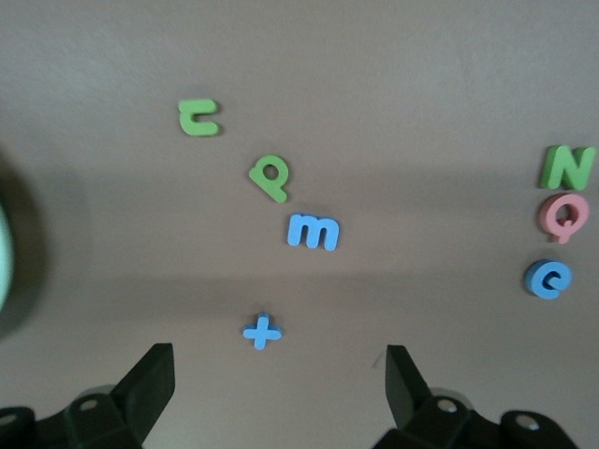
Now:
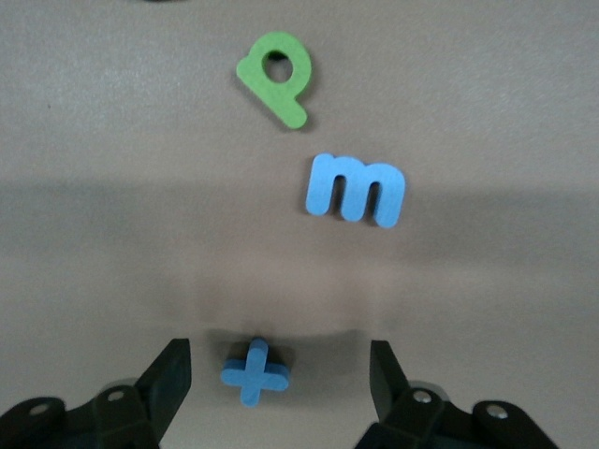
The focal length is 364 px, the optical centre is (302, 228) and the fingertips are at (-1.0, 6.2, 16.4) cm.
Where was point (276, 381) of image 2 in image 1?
[275, 334]
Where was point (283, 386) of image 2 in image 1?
[278, 337]
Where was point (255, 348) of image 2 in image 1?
[261, 317]
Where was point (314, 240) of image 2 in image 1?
[292, 258]
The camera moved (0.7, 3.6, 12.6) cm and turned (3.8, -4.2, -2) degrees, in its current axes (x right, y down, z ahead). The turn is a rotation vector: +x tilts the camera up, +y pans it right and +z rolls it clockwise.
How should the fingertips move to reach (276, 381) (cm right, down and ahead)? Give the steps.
Same point in image 1: (275, 334)
Lens distortion: small
Corrected for the turn = (275, 334) rotated by (-3.8, 4.2, 2) degrees = (297, 360)
Shift in x = 297 - 276 = 21 px
Pixels from centre = 297 - 302 = -5 px
Depth = (focal length * move right - pixels from centre * move ahead) / shift = (364 * 0.7 - (-5) * 12.6) / 21 = (254.8 - (-63)) / 21 = 317.8 / 21 = 15.1 cm
Right of the camera = (x - centre x) * depth / focal length = (276 - 302) * 15.1 / 364 = -1.1 cm
Down from the camera = (y - centre y) * depth / focal length = (381 - 228) * 15.1 / 364 = 6.3 cm
Offset = (right, down, depth) - fingertips = (-1.1, 6.3, 15.1) - (-1.0, 6.2, 16.4) = (-0.1, 0.1, -1.3) cm
Is that point where the fingertips would close? yes
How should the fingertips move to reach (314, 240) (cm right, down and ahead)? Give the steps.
Same point in image 1: (292, 258)
Lens distortion: small
Corrected for the turn = (292, 258) rotated by (-3.8, 4.2, 2) degrees = (317, 283)
Shift in y = 283 - 240 = 43 px
Pixels from centre = 283 - 228 = 55 px
Depth = (focal length * move down - pixels from centre * move ahead) / shift = (364 * 3.6 - 55 * 12.6) / 43 = (1310.4 - 693) / 43 = 617.4 / 43 = 14.4 cm
Right of the camera = (x - centre x) * depth / focal length = (314 - 302) * 14.4 / 364 = 0.5 cm
Down from the camera = (y - centre y) * depth / focal length = (240 - 228) * 14.4 / 364 = 0.5 cm
Offset = (right, down, depth) - fingertips = (0.5, 0.5, 14.4) - (-1.0, 6.2, 16.4) = (1.5, -5.7, -2.0) cm
Is that point where the fingertips would close? no
